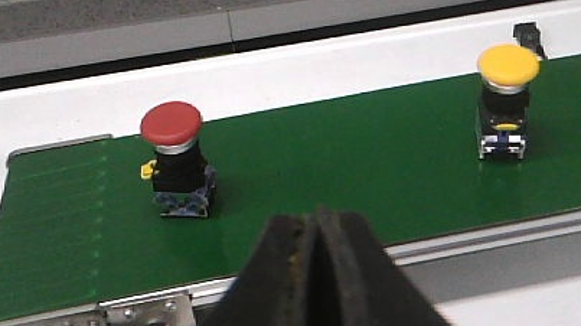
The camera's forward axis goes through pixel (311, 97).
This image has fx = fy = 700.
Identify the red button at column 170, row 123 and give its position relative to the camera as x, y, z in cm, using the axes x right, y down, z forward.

(-8.6, 1.6, 43.5)

